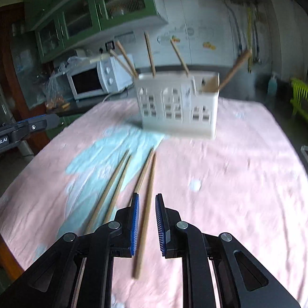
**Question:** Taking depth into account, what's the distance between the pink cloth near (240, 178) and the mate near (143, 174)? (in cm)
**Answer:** 17.7

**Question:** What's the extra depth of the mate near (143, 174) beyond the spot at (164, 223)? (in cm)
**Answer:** 18.1

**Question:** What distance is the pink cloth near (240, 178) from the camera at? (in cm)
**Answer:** 22.4

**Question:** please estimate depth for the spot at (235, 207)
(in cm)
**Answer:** 18.4

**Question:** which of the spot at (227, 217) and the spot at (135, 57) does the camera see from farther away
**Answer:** spot at (135, 57)

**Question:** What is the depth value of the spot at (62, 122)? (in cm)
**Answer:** 92.9

